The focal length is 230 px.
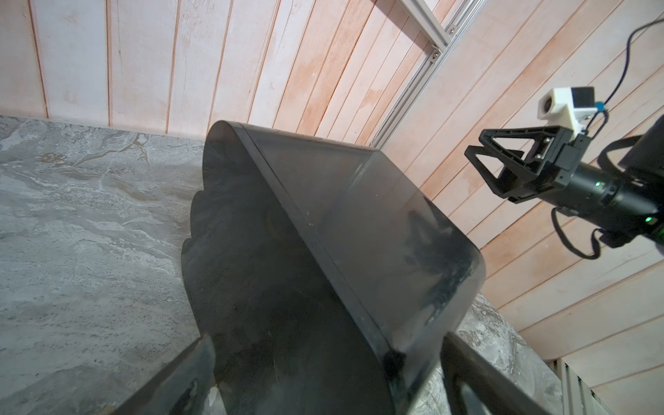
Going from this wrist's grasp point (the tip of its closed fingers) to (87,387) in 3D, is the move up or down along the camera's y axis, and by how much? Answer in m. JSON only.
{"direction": "down", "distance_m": 0.070}

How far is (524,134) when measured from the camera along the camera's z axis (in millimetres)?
279

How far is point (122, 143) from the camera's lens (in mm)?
333

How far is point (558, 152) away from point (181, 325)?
17.30 inches

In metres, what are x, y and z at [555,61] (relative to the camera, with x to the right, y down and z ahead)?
(0.517, -0.320, 0.524)

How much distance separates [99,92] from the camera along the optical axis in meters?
0.338

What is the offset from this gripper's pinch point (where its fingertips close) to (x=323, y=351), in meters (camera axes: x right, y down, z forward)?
(-0.001, 0.008, 0.009)

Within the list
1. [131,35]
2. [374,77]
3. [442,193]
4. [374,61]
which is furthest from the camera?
[442,193]

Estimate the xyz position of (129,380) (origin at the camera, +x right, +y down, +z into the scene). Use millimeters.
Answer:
(-155, 124, 183)

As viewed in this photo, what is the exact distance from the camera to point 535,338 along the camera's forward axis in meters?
0.584

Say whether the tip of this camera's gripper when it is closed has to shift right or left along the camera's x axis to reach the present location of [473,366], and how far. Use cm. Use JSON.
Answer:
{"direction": "right", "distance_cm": 4.7}

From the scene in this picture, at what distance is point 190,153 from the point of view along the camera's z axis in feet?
1.278

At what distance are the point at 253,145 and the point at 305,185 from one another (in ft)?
0.130

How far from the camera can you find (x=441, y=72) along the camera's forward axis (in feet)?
2.211

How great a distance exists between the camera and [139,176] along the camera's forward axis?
31.1 centimetres

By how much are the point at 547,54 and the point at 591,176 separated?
0.451 metres

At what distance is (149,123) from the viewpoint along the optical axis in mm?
398

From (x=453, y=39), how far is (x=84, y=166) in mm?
827

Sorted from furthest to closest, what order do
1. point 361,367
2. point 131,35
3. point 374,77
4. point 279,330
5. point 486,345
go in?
point 374,77
point 486,345
point 131,35
point 279,330
point 361,367

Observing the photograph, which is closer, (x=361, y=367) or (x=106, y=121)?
(x=361, y=367)

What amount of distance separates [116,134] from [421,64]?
0.745m

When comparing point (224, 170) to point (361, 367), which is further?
point (224, 170)

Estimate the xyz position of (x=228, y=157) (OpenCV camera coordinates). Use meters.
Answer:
(-0.063, -0.033, 0.150)

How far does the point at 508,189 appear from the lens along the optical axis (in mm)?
331

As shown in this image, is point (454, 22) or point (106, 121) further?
point (454, 22)

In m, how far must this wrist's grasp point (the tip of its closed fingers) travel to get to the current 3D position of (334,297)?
0.018

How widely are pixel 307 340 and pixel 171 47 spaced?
43.8 centimetres
